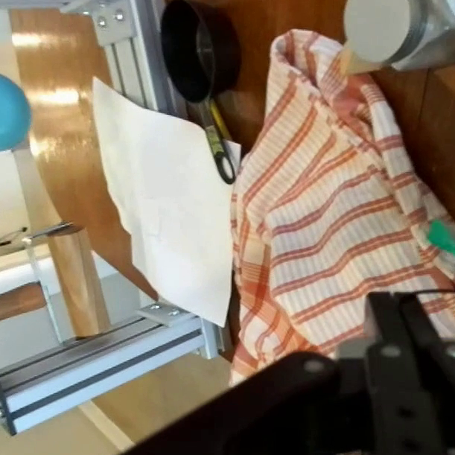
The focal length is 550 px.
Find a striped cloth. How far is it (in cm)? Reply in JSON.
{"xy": [336, 207], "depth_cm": 42.9}
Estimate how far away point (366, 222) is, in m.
0.413
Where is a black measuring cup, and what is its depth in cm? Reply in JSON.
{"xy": [198, 36], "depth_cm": 52.5}
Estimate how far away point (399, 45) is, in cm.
27.2
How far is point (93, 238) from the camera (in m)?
0.874
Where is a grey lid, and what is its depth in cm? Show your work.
Pixel: (383, 23)
Edges: (345, 31), (421, 31)
Size in pixels = 421 − 345 = 76 px
Actual size ≈ 4.1 cm
Distance from the camera = focal length × actual size / size in pixels = 550 × 4.1 / 76 = 29.7 cm
